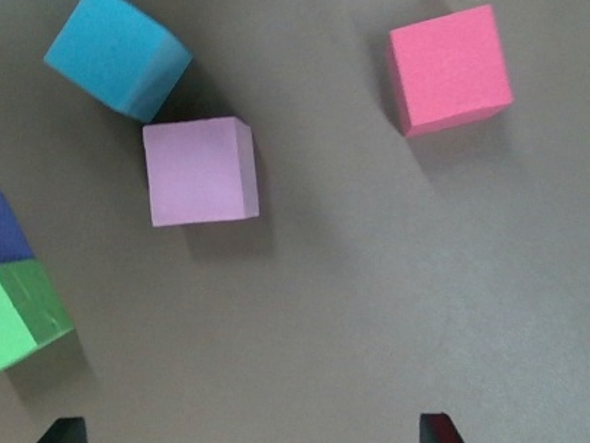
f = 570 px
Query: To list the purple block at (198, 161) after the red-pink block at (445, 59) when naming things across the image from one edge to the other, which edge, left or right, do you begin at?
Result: Right
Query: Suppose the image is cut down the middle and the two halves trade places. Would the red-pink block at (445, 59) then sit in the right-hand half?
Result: No
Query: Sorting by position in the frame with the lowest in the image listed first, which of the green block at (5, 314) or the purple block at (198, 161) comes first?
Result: The green block
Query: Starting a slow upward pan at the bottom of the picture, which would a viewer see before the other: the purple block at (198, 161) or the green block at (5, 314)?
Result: The green block
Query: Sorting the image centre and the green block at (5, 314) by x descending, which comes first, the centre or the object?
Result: The centre
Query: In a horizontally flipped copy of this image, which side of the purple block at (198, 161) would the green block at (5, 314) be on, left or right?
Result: Right
